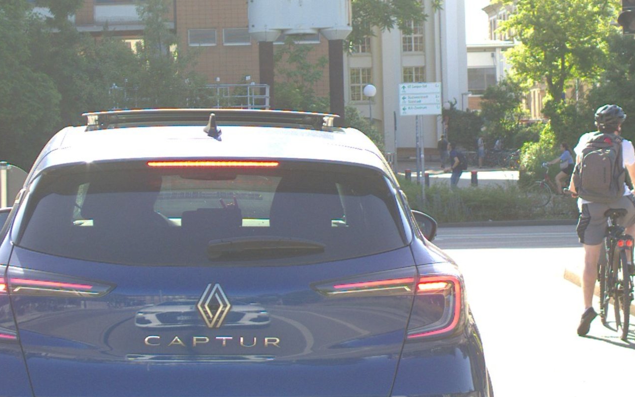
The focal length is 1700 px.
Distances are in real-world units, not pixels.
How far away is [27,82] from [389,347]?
1933 inches

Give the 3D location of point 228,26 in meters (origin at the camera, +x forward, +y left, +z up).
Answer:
(79.33, 4.17, 8.00)

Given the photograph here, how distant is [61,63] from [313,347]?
5702 centimetres

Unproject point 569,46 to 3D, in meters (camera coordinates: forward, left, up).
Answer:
(76.72, -11.36, 6.80)

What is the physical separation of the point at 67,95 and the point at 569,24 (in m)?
29.9

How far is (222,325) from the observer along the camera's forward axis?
4769 millimetres

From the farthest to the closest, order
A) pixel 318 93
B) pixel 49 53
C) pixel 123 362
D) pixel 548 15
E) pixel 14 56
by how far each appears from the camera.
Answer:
1. pixel 548 15
2. pixel 318 93
3. pixel 49 53
4. pixel 14 56
5. pixel 123 362

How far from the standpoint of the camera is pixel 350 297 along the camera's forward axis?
496 centimetres

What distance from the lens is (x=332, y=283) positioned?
4.93m

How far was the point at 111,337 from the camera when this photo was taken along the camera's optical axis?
4890mm

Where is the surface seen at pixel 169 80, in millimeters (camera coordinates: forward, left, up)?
(40938, 3577, 2826)

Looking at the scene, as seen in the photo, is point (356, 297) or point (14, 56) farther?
point (14, 56)

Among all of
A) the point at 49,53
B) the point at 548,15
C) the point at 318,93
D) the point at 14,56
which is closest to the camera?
the point at 14,56

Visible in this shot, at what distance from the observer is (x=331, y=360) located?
16.3 ft

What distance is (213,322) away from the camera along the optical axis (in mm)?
4784

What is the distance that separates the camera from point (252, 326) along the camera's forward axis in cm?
489

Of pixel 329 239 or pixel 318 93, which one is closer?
pixel 329 239

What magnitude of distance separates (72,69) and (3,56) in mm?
9690

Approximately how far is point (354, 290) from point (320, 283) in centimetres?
10

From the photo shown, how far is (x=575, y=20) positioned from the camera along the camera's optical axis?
250 ft

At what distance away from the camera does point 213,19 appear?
7920 centimetres

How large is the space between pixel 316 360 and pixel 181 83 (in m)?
36.4

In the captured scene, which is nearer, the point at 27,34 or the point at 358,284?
the point at 358,284
